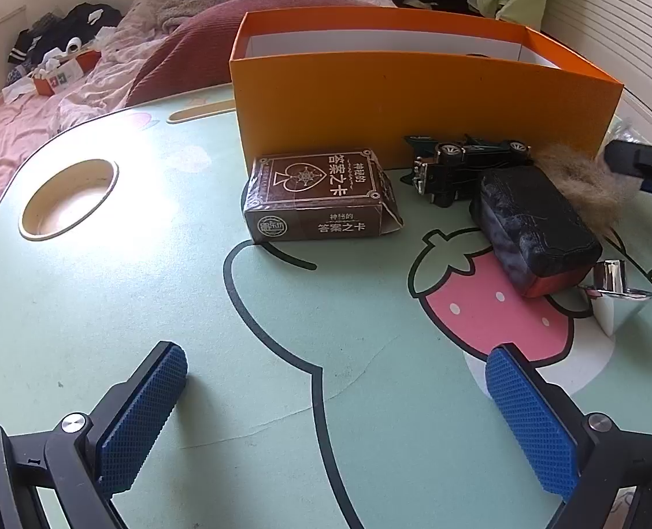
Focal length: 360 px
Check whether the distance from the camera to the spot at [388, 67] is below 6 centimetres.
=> No.
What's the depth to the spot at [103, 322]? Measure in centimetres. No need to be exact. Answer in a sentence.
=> The camera is separated from the spot at [103, 322] by 13 centimetres.
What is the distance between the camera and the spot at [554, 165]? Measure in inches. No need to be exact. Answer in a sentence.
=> The range from the camera to the spot at [554, 165] is 6 inches.
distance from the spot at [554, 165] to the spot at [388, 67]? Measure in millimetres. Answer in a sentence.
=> The estimated distance from the spot at [388, 67] to the spot at [554, 165] is 96 millimetres.
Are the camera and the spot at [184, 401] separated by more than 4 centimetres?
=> Yes.
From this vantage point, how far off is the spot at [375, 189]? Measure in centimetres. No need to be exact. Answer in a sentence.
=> Looking through the camera, the spot at [375, 189] is about 14 centimetres away.
